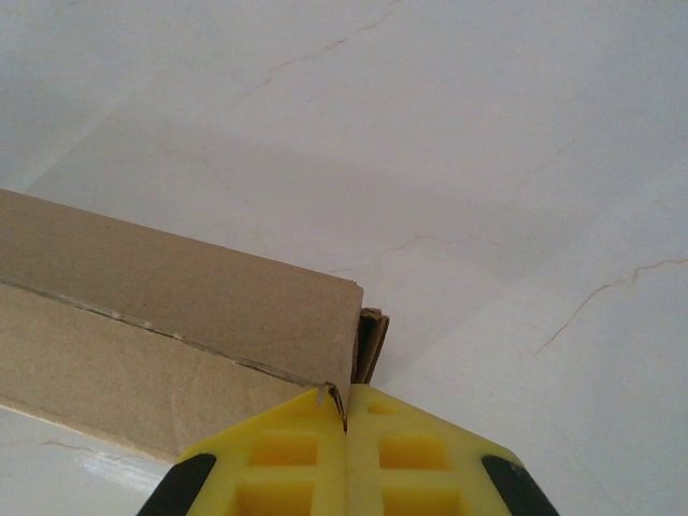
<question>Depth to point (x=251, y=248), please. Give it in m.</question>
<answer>Roughly 0.284 meters.</answer>
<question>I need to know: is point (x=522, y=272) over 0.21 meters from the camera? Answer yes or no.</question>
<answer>Yes.</answer>
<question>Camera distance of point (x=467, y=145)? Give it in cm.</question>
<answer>Roughly 29.4 centimeters.</answer>
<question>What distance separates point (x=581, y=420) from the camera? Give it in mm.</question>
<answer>Roughly 247 millimeters.</answer>
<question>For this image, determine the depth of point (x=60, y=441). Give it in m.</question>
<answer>Roughly 0.262 meters.</answer>
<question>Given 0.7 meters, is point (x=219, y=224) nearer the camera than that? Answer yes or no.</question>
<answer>Yes.</answer>
